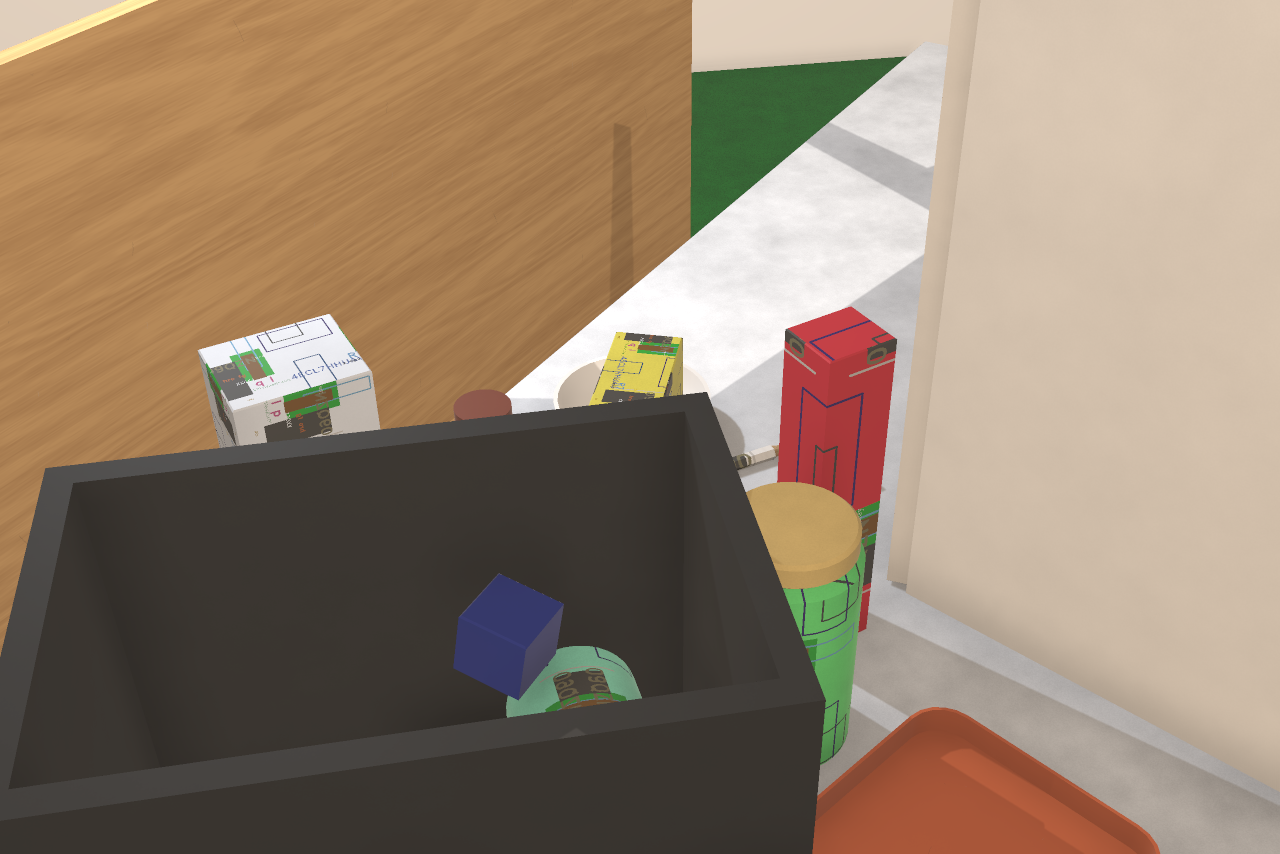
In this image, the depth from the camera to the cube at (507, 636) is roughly 65.6 cm.
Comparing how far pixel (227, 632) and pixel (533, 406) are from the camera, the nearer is pixel (227, 632).
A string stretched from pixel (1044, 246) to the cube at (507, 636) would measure 32.1 cm.
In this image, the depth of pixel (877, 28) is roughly 377.8 cm.
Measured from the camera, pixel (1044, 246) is 71.8 cm away.
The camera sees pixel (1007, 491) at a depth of 80.6 cm.
